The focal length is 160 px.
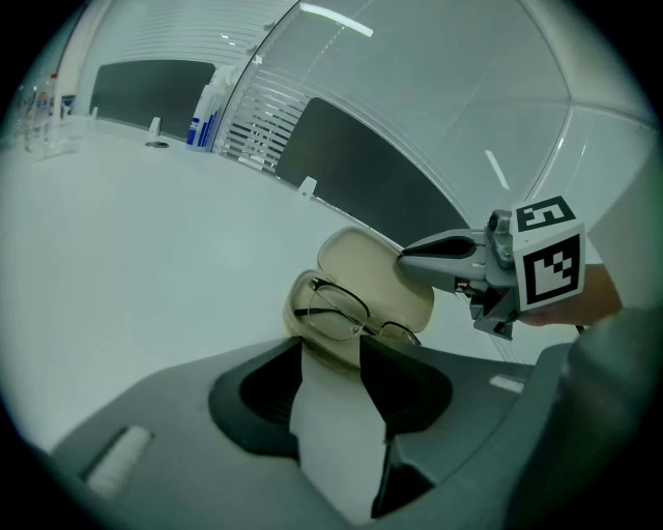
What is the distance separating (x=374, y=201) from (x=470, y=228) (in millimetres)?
467

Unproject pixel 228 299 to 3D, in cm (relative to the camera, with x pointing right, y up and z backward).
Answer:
(-8.4, -3.1, -11.3)

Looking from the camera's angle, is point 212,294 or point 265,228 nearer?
point 212,294

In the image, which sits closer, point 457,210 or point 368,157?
point 368,157

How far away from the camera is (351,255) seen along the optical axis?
0.512ft

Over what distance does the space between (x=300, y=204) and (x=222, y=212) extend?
207 mm

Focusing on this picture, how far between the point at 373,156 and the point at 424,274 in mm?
376

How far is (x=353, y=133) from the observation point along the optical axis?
33.8cm

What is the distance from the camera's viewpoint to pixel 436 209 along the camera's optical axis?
47.3 centimetres

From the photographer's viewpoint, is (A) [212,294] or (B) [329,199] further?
(B) [329,199]

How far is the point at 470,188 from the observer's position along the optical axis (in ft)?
1.478

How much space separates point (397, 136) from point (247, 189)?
432mm

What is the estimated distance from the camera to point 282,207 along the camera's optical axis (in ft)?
0.967

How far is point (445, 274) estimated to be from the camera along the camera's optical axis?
0.443 ft

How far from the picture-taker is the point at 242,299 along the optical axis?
0.398ft

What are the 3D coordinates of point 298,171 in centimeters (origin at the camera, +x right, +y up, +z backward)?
(-9.0, 25.1, -39.2)

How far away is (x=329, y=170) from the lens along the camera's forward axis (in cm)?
39.6

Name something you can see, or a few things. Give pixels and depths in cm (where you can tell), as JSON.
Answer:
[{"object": "glasses", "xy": [338, 312]}, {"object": "lid", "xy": [379, 270], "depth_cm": 15.9}, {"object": "blue-and-white spray bottle", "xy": [207, 104]}]
